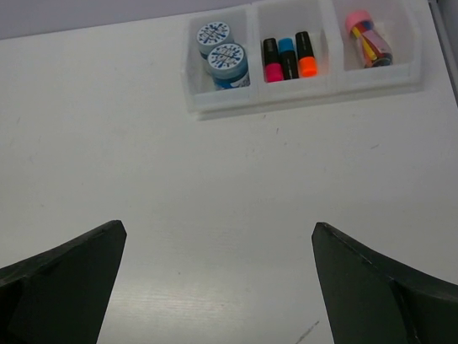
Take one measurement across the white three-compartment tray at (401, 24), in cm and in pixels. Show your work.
Real size ≈ 36.2 cm
Edge pixels: (182, 64), (420, 32)
Apparent size = √((420 − 182)² + (64 − 32)²) = 240 px
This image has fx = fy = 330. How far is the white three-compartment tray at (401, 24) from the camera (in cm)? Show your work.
Distance = focal length × real size / apparent size = 330 × 36.2 / 240 = 49.8 cm
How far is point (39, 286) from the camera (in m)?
0.086
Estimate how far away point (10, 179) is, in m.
0.603
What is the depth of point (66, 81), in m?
0.694
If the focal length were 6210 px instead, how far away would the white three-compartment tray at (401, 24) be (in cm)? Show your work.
Distance = focal length × real size / apparent size = 6210 × 36.2 / 240 = 936.7 cm
